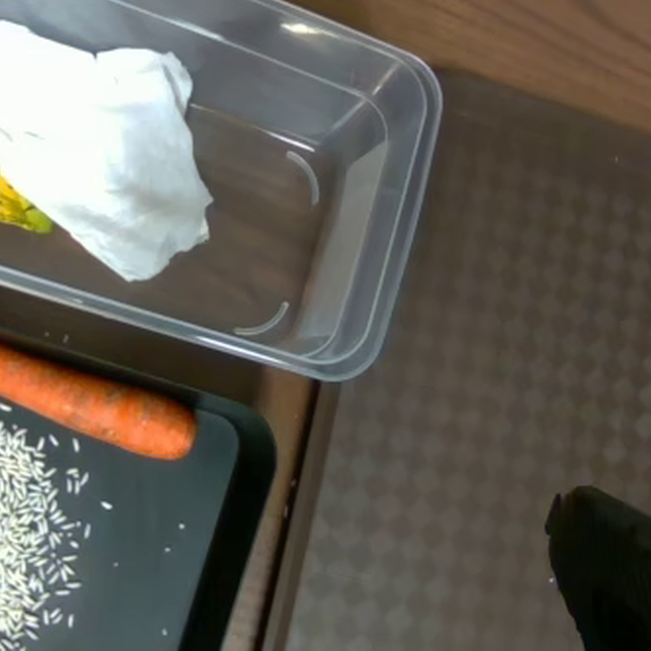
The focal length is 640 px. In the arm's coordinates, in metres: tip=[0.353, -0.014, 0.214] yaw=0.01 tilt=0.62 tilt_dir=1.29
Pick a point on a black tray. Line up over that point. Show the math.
Black tray: pixel (187, 502)
Where the gripper would land: (160, 429)
Offset right in the picture ≈ 0.016 m
Offset up in the picture ≈ -0.036 m
Picture right, in the arm's axes = (cos(yaw), sin(yaw)) = (cos(0.01), sin(0.01)) = (1.000, 0.010)
Picture up, in the arm's axes = (-sin(yaw), cos(yaw)) = (-0.010, 1.000)
Move = offset right × picture right + offset up × picture up = 0.016 × (1.000, 0.010) + (-0.036) × (-0.010, 1.000) = (0.016, -0.036) m
Target = tip + move = (0.353, -0.014) + (0.016, -0.036) = (0.369, -0.050) m
Length of the move = √(0.016² + (-0.036)²) = 0.039 m
Lined up before the move (within 0.02 m)? 0.039 ≥ 0.02, so no
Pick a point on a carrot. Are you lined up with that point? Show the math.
Carrot: pixel (113, 412)
Where the gripper would land: (160, 429)
Offset right in the picture ≈ -0.022 m
Offset up in the picture ≈ 0.008 m
Picture right, in the arm's axes = (cos(yaw), sin(yaw)) = (cos(0.01), sin(0.01)) = (1.000, 0.010)
Picture up, in the arm's axes = (-sin(yaw), cos(yaw)) = (-0.010, 1.000)
Move = offset right × picture right + offset up × picture up = -0.022 × (1.000, 0.010) + 0.008 × (-0.010, 1.000) = (-0.022, 0.008) m
Target = tip + move = (0.353, -0.014) + (-0.022, 0.008) = (0.331, -0.006) m
Length of the move = √((-0.022)² + 0.008²) = 0.023 m
Lined up (within 0.02 m)? 0.023 ≥ 0.02, so no
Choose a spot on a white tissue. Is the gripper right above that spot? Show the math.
White tissue: pixel (91, 142)
Where the gripper would land: (160, 429)
Offset right in the picture ≈ -0.036 m
Offset up in the picture ≈ 0.128 m
Picture right, in the arm's axes = (cos(yaw), sin(yaw)) = (cos(0.01), sin(0.01)) = (1.000, 0.010)
Picture up, in the arm's axes = (-sin(yaw), cos(yaw)) = (-0.010, 1.000)
Move = offset right × picture right + offset up × picture up = -0.036 × (1.000, 0.010) + 0.128 × (-0.010, 1.000) = (-0.037, 0.128) m
Target = tip + move = (0.353, -0.014) + (-0.037, 0.128) = (0.316, 0.114) m
Length of the move = √((-0.037)² + 0.128²) = 0.133 m
Lined up (within 0.02 m)? 0.133 ≥ 0.02, so no
